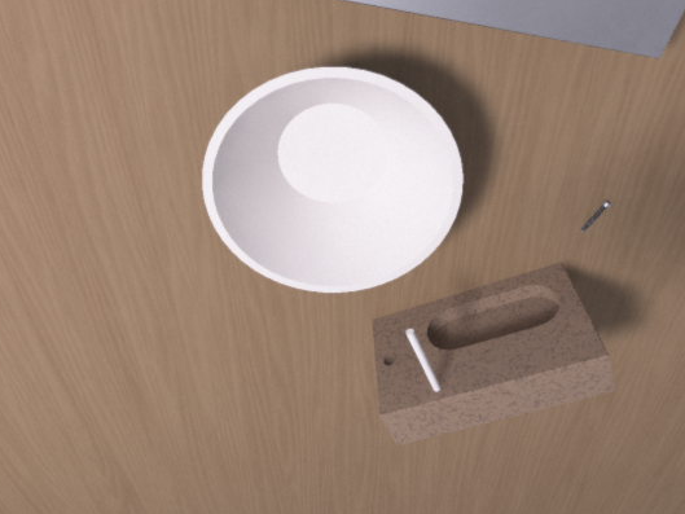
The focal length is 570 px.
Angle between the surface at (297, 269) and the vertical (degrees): 32°
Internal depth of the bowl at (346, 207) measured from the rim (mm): 38 mm
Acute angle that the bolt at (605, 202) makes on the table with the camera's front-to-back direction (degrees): 28°
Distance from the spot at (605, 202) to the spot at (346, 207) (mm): 143 mm
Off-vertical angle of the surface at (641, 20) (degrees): 90°
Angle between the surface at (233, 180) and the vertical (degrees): 35°
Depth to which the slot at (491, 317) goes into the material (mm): 10 mm
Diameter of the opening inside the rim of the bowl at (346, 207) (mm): 110 mm
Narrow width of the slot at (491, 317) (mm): 34 mm
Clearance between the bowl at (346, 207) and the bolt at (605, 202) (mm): 100 mm
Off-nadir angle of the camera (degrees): 38°
